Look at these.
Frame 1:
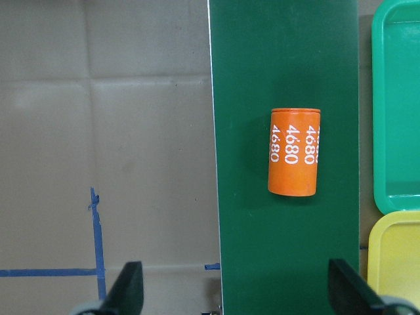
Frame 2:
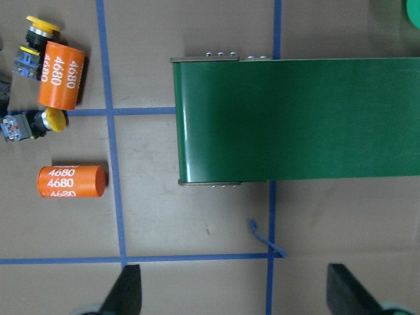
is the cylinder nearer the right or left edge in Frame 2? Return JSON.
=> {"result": "left"}
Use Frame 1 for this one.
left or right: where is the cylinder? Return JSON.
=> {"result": "right"}
